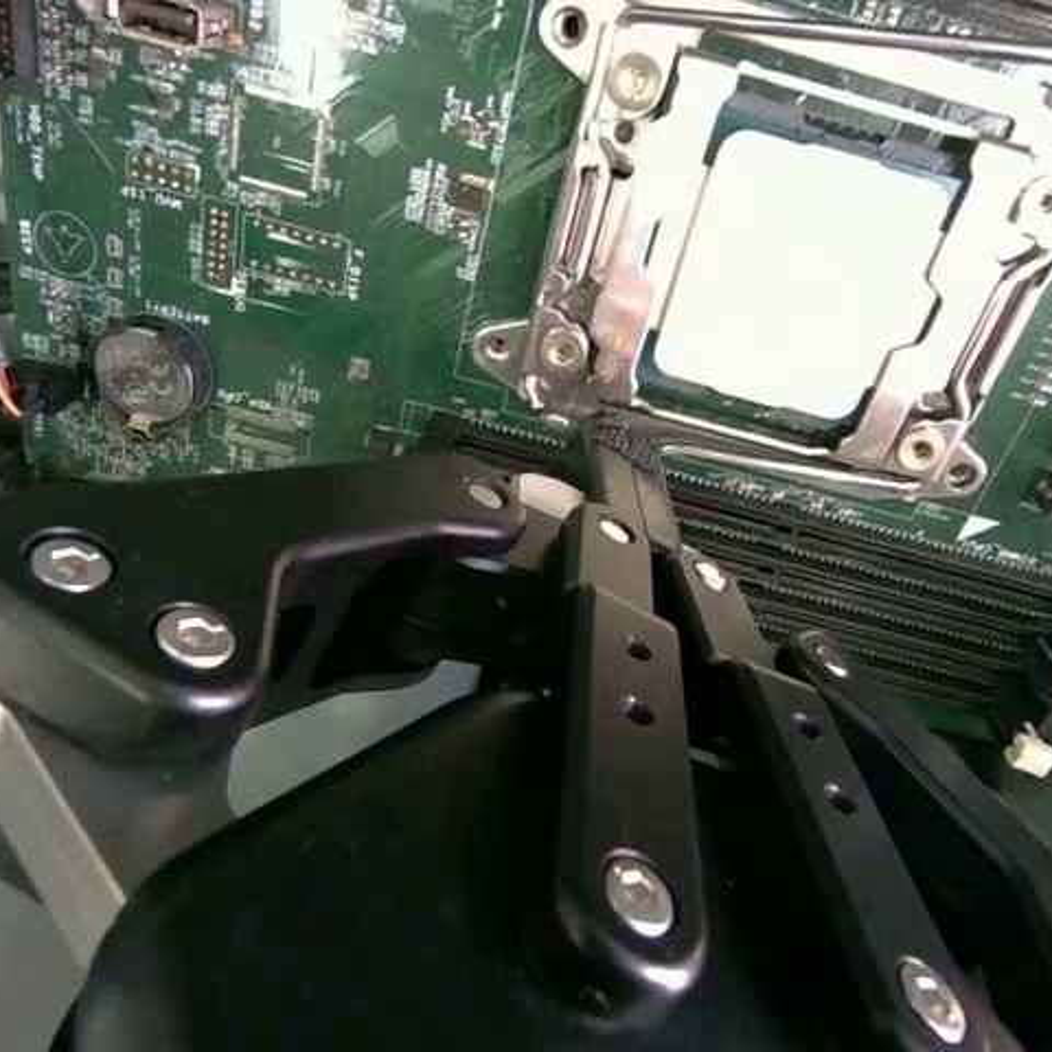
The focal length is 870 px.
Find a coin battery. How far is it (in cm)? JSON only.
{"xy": [145, 369], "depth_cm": 17.0}
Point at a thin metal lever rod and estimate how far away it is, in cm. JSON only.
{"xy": [939, 42], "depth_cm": 13.3}
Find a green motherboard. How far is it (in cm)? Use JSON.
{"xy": [349, 288], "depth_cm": 16.4}
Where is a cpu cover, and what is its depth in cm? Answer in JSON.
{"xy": [592, 209], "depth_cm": 14.6}
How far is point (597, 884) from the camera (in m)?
0.064
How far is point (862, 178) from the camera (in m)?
0.138
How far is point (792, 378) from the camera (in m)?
0.156
